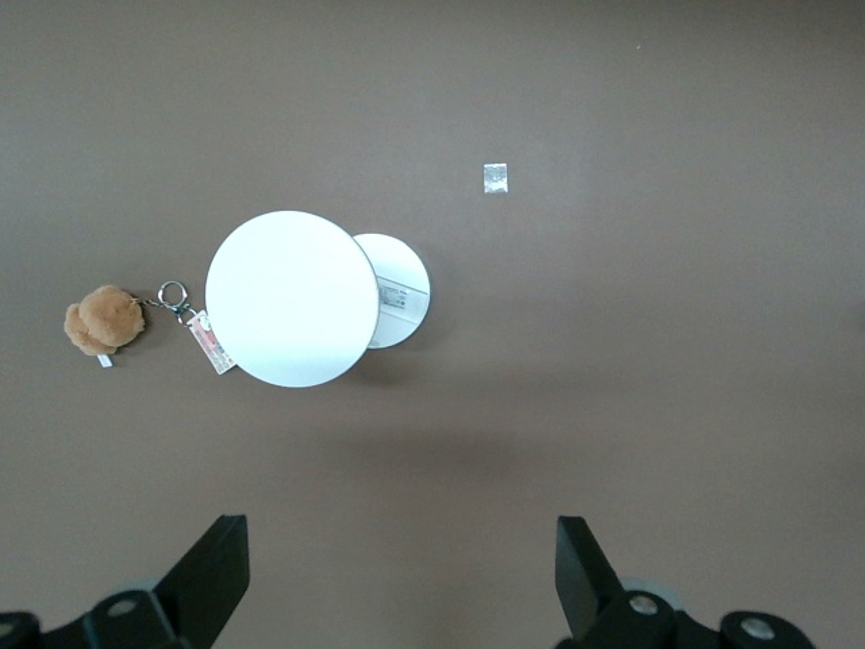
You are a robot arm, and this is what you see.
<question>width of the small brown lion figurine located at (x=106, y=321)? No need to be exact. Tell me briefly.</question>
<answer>For the small brown lion figurine located at (x=106, y=321), the width is 75 millimeters.</answer>
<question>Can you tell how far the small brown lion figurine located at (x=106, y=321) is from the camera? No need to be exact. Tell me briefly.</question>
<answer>From the lens, the small brown lion figurine located at (x=106, y=321) is about 534 millimeters away.</answer>
